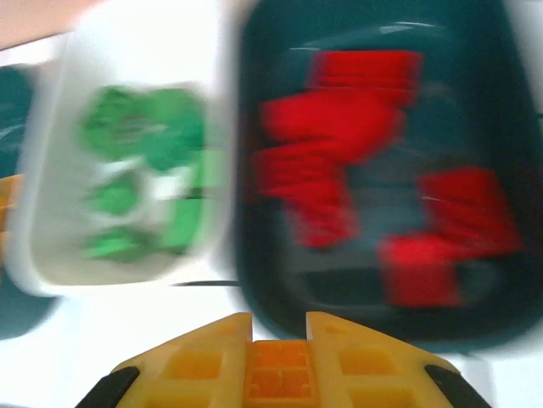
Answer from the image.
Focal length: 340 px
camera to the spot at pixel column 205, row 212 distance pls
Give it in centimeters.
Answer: about 23 centimeters
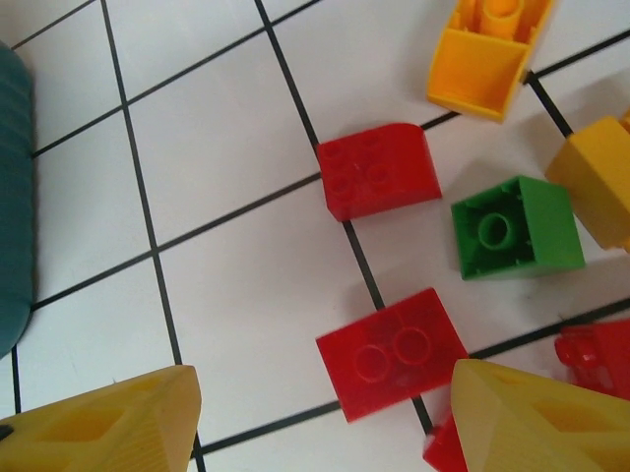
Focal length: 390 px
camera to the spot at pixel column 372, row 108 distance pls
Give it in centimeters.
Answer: about 19 centimeters
